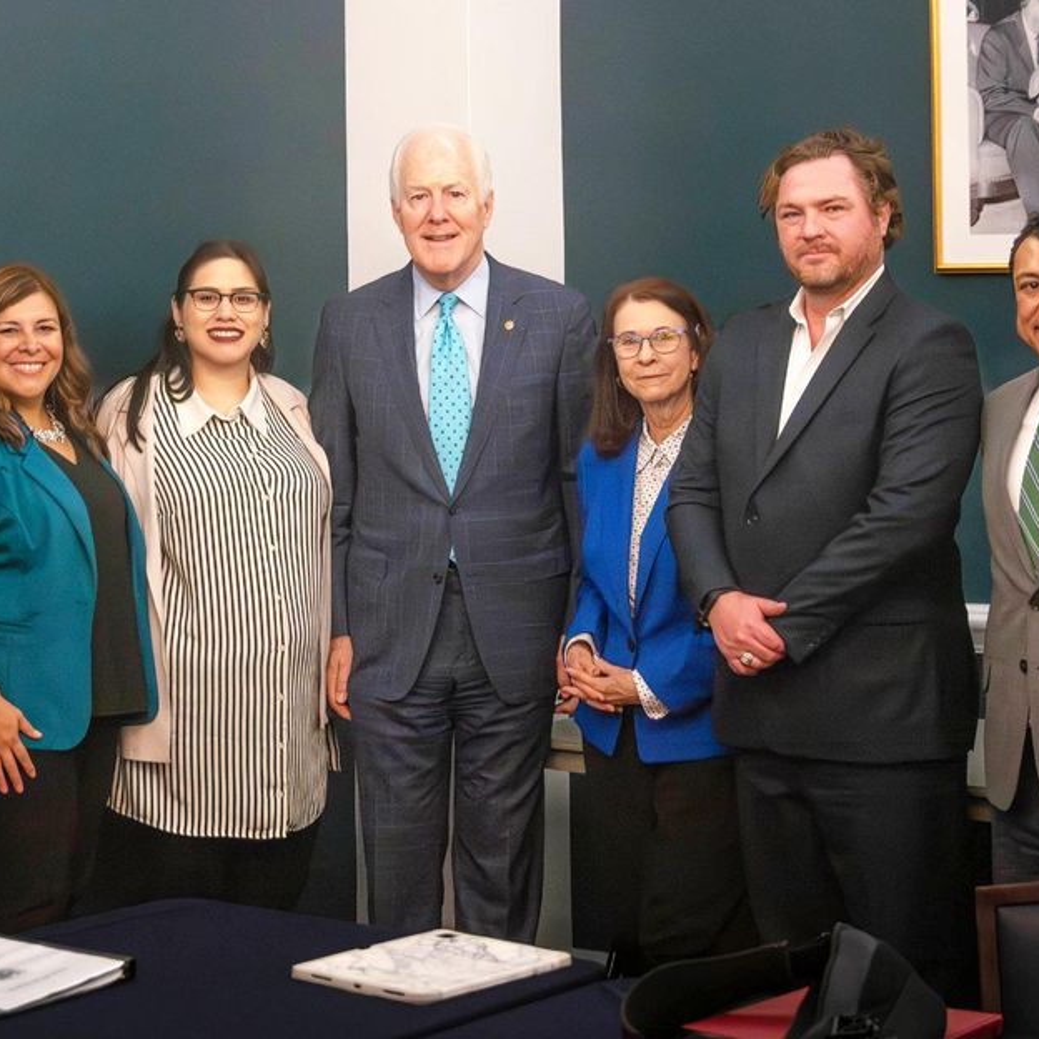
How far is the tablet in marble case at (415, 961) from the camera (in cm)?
248.8
